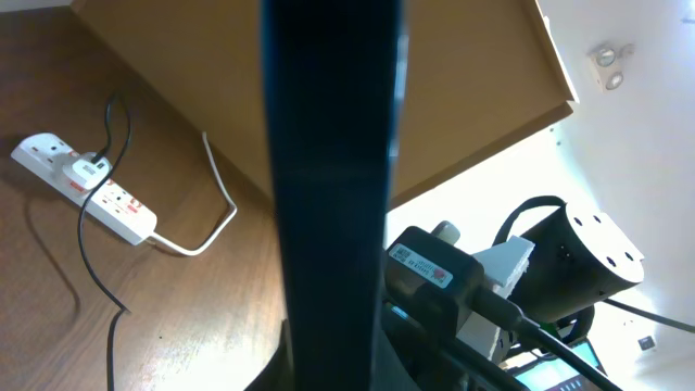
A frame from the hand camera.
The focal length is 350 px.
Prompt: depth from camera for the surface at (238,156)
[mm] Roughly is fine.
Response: 940

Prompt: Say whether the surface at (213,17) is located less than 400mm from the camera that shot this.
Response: no

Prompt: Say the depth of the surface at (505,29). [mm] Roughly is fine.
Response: 760

